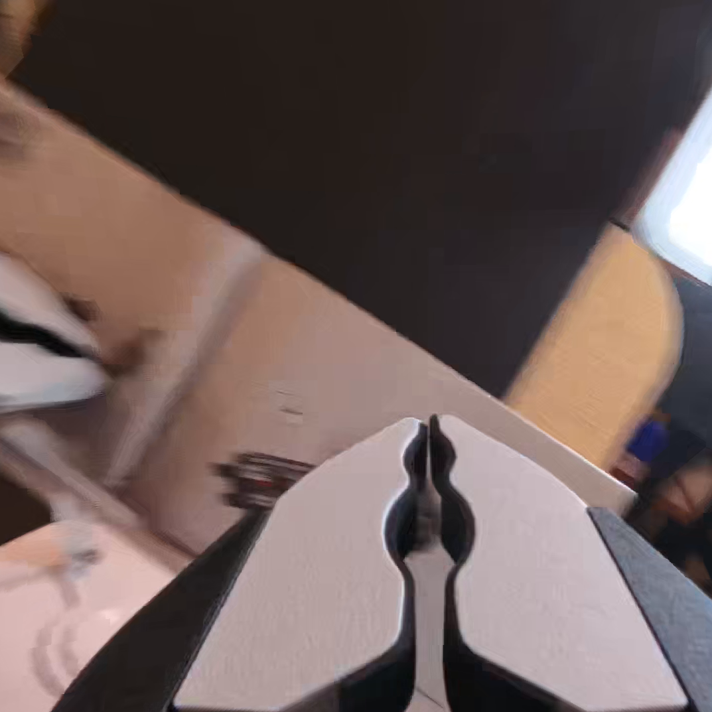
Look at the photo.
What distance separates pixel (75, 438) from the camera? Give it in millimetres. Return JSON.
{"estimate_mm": 256}
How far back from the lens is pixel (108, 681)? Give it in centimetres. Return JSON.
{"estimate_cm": 6.6}
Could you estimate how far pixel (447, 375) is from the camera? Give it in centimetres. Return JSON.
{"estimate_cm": 21.7}
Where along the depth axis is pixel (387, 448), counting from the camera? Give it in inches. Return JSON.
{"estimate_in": 4.4}
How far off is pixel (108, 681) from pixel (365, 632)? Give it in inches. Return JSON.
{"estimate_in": 1.3}
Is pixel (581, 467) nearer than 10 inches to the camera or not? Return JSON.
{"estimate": true}
